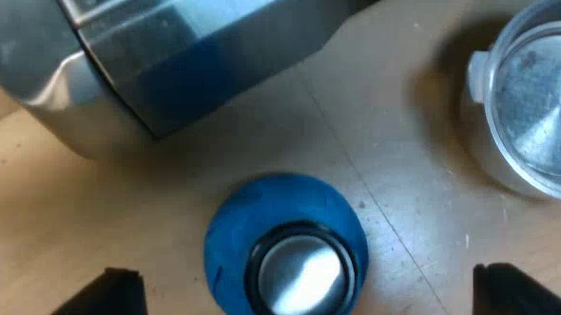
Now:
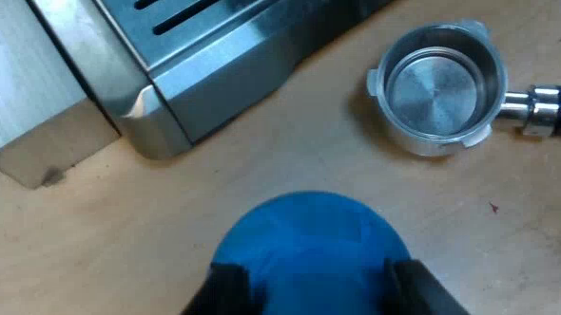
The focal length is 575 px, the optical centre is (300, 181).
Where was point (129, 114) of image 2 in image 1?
[39, 100]
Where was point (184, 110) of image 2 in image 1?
[145, 93]
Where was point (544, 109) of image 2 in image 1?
out of view
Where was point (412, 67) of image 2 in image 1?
[535, 50]
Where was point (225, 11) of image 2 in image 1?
out of view
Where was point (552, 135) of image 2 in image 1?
out of view
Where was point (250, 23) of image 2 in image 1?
out of view
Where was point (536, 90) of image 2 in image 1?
out of view
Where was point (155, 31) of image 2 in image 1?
out of view
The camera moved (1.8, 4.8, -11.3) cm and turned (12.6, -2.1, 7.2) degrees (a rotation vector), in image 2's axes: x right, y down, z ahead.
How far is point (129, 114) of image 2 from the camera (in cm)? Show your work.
Match in image 1: (39, 100)
Lens distortion: small
Without the rotation = (39, 100) rotated by (-12.6, 2.1, -7.2) degrees = (64, 259)
Parallax in y = 259 - 114 = 145 px
Pixels from centre = 259 - 181 = 78 px
Depth = (focal length * move down - pixels from centre * move ahead) / parallax = (575 * 4.8 - 78 * (-11.3)) / 145 = (2760 - (-881.4)) / 145 = 3641.4 / 145 = 25.1 cm
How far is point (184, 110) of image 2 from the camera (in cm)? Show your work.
Match in image 1: (145, 93)
Lens distortion: small
Without the rotation = (145, 93) rotated by (-12.6, 2.1, -7.2) degrees = (166, 239)
Parallax in y = 239 - 110 = 129 px
Pixels from centre = 239 - 181 = 58 px
Depth = (focal length * move down - pixels from centre * move ahead) / parallax = (575 * 4.8 - 58 * (-11.3)) / 129 = (2760 - (-655.4)) / 129 = 3415.4 / 129 = 26.5 cm
